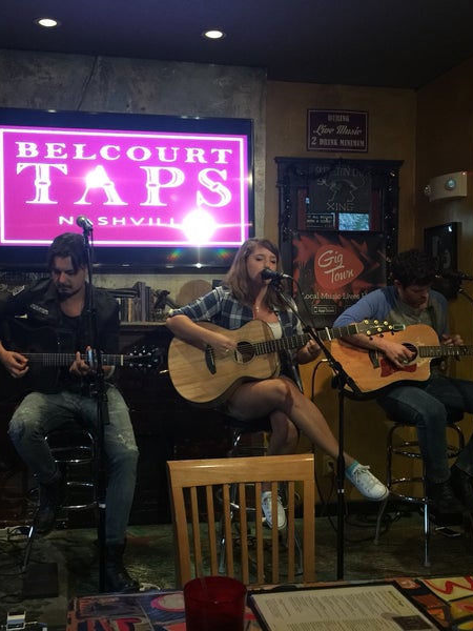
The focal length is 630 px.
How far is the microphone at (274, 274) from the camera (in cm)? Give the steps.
Opposite edges: (260, 272), (292, 280)
True size across the view ≈ 12.6 cm
Size in the image = √((292 - 260)² + (280 - 272)²) = 33 px
Distance = focal length · true size / size in the image = 630 · 12.6 / 33 = 240.5 cm
